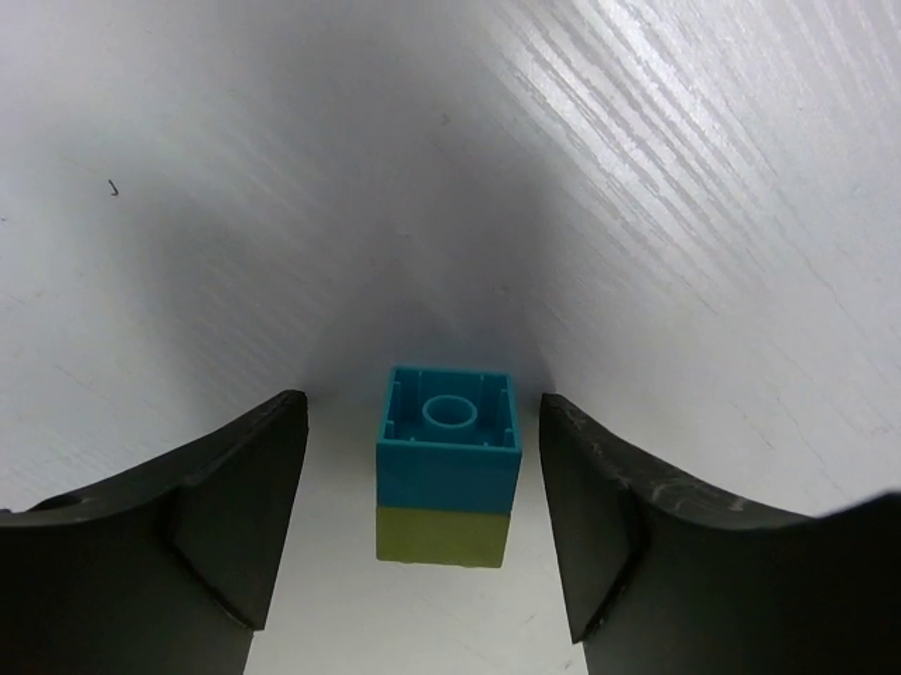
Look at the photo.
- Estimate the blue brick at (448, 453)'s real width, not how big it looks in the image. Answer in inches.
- 1.2 inches
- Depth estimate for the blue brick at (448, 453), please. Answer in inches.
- 4.7 inches
